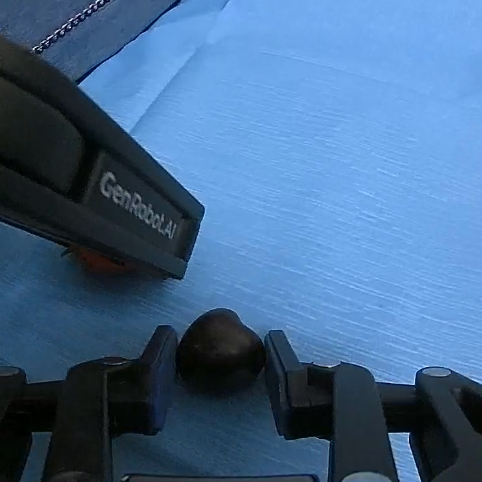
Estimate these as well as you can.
Input: From where this photo was taken, how far away is the dark round fruit at [220, 357]? No need to be exact.
Output: 13 cm
